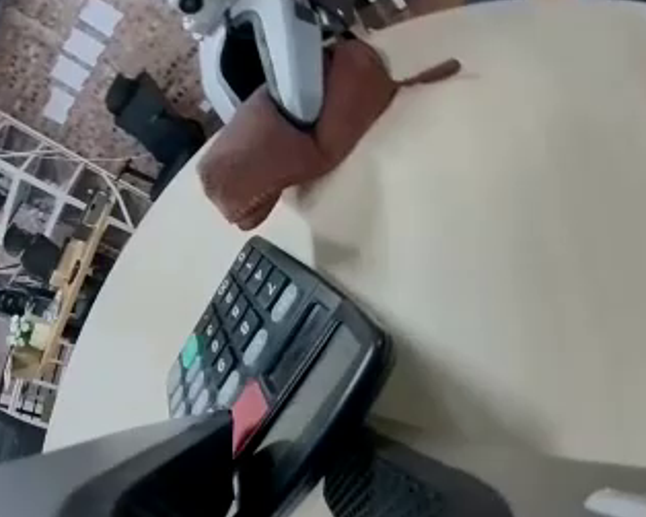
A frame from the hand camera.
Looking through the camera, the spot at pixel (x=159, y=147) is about 1.97m away.
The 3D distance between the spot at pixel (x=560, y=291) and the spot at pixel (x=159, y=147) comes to 2.40m.
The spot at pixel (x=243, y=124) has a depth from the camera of 0.15m.
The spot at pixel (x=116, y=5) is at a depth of 1.64m.
